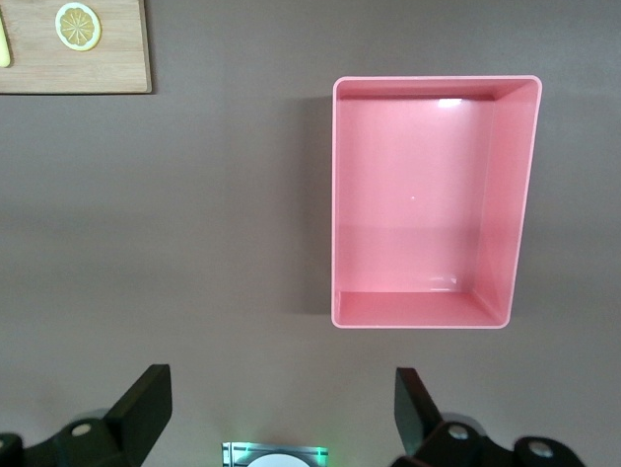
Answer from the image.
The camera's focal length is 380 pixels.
* **the bin located at (334, 194) distance from lens:** 493 mm
* **the surface at (414, 241) depth estimate:** 588 mm
* **deeper object, the surface at (231, 93) vs the surface at (290, 383):** The surface at (290, 383)
* **camera-nearest of the surface at (418, 251) and the surface at (23, 411):** The surface at (418, 251)
* **the bin located at (334, 194) / the surface at (490, 145) distance:** 247 mm
* **distance camera to the surface at (563, 217):** 570 mm
* **the surface at (490, 145) depth (from camera):** 547 mm
